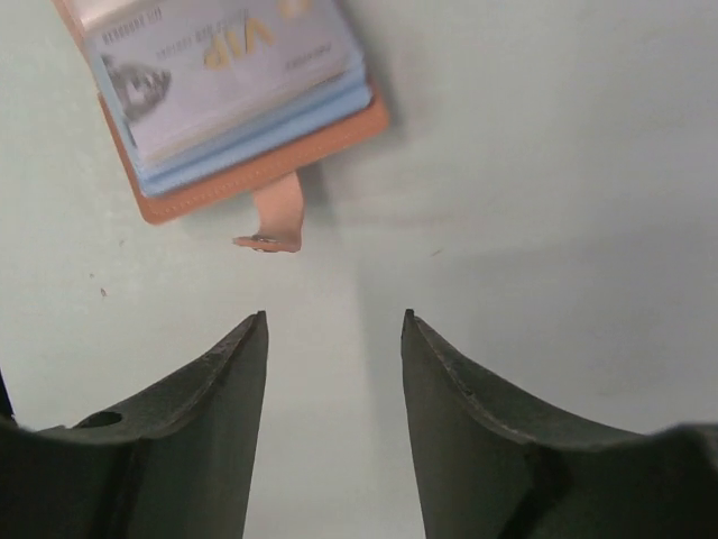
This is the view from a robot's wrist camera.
closest to lens, point (422, 416) or point (601, 261)	point (422, 416)
point (422, 416) / point (601, 261) distance (millimetres)	160
point (475, 125) depth value (millimetres)	211
point (644, 137) depth (from camera) (millimetres)	220
sensor-to-point (533, 230) distance (millimetres)	224
